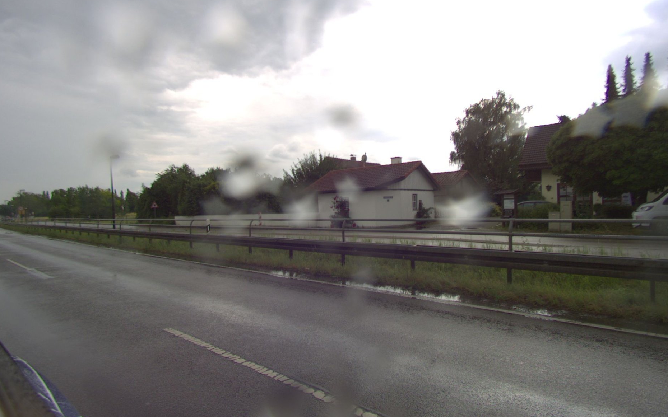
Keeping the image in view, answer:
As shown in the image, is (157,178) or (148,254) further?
(157,178)

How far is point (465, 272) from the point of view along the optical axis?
7.79 metres

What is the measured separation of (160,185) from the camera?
44503 millimetres

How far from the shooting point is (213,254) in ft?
40.2

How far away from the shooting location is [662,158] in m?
15.7

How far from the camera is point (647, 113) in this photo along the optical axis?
16812 millimetres

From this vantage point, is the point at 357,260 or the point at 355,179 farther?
the point at 355,179

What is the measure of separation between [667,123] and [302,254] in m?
17.5

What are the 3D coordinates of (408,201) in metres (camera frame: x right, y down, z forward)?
(5.52, -0.54, 26.51)

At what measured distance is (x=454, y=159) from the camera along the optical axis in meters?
56.2

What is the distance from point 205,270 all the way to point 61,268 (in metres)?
4.05

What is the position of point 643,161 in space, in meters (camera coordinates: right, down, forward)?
(14.01, -2.07, 16.41)

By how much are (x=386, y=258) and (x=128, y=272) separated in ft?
22.4

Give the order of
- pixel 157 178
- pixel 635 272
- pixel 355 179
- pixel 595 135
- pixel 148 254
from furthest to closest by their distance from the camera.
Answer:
1. pixel 157 178
2. pixel 355 179
3. pixel 595 135
4. pixel 148 254
5. pixel 635 272

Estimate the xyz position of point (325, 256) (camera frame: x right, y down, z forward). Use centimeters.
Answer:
(-24, 136, 1056)

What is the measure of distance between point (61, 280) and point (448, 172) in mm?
36180

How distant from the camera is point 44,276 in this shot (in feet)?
30.5

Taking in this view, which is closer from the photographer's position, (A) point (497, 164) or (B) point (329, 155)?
(B) point (329, 155)

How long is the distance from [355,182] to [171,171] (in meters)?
32.4

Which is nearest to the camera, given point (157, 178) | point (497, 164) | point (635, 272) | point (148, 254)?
point (635, 272)

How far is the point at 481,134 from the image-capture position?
49903 millimetres

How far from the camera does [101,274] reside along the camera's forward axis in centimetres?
924

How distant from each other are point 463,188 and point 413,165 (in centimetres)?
1427
